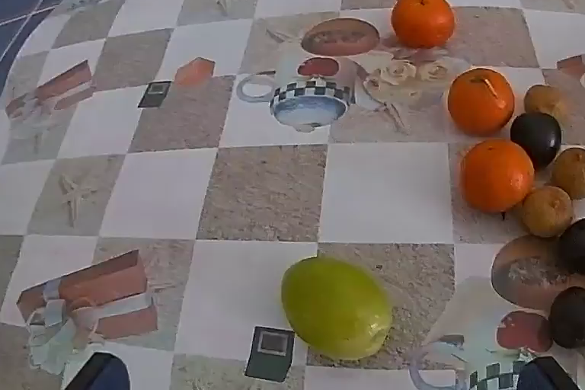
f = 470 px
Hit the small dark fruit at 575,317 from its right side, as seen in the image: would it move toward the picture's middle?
yes
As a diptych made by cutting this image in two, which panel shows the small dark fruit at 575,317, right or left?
right
